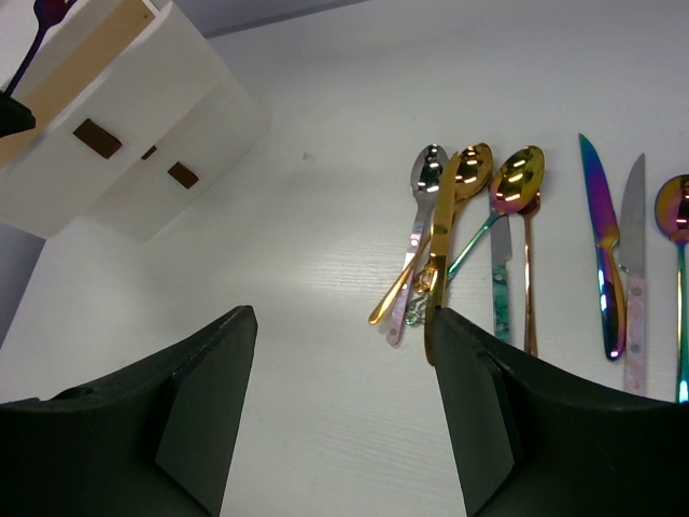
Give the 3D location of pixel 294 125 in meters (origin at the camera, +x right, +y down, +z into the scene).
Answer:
(-0.062, -0.176, 0.569)

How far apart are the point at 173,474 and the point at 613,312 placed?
14.28 inches

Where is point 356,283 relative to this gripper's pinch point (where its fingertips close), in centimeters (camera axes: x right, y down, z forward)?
(1.7, 0.7, 29.8)

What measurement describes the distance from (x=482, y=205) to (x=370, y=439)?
249mm

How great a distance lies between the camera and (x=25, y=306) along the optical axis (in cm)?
66.5

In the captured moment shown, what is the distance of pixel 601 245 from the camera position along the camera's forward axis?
36.2 centimetres

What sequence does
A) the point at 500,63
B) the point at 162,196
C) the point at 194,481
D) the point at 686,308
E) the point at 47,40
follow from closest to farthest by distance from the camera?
the point at 194,481 → the point at 686,308 → the point at 47,40 → the point at 500,63 → the point at 162,196

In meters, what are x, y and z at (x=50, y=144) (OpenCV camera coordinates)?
(-0.255, -0.098, 0.368)

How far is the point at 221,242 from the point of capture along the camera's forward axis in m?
0.545

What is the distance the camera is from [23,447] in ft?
0.160

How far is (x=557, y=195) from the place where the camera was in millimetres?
396

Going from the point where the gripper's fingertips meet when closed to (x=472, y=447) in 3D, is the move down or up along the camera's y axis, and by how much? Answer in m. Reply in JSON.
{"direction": "down", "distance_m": 0.025}

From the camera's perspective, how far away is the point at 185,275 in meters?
0.550

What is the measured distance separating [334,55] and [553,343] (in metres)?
0.464

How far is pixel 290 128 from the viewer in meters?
0.570

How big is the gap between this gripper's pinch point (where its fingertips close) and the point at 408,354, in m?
0.268

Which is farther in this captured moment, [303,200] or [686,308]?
[303,200]

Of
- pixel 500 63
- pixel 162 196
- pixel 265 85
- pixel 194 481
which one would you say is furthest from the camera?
pixel 265 85

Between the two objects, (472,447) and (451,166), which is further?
(451,166)

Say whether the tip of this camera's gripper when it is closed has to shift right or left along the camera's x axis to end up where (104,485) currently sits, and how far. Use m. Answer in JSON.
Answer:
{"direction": "left", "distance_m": 0.035}

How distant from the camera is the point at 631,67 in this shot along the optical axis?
1.352ft

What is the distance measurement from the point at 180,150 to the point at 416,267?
32.5cm

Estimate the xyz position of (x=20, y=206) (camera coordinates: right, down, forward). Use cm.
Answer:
(-29.9, -4.7, 39.3)

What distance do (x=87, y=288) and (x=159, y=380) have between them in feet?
2.085

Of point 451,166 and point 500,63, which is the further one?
point 500,63

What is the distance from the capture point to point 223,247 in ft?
1.774

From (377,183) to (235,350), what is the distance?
38.0 centimetres
